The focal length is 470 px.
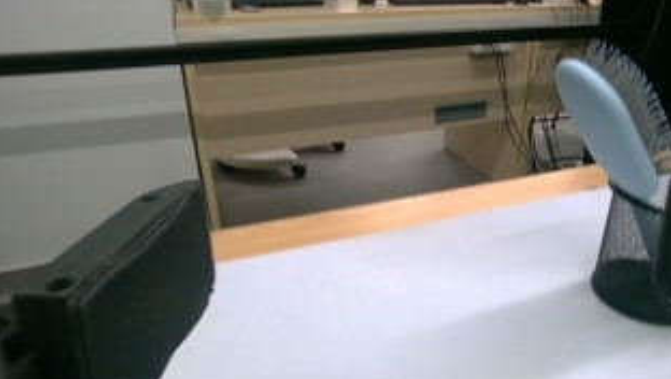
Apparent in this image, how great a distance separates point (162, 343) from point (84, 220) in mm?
1528

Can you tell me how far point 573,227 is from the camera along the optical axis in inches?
18.69

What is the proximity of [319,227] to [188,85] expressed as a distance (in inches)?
39.20

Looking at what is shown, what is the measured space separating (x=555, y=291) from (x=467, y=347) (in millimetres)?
108

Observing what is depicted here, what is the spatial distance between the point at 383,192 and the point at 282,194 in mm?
417

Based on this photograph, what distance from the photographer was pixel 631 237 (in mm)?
332

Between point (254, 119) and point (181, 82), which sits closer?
point (181, 82)

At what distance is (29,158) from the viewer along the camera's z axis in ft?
4.33

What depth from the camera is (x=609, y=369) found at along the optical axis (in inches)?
12.20

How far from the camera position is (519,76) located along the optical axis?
5.418ft

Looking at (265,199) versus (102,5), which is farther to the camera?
(265,199)

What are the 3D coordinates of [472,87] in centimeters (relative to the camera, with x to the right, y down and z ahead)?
(49.3, -36.8, 162.8)

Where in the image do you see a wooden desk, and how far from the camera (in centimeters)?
(377, 72), 151.3 centimeters

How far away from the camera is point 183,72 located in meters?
1.36

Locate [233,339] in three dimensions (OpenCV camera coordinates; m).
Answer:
(-0.075, 0.111, 0.361)

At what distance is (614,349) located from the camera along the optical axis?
32.5 centimetres

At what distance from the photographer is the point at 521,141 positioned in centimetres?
176.9

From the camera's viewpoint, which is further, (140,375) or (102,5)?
(102,5)
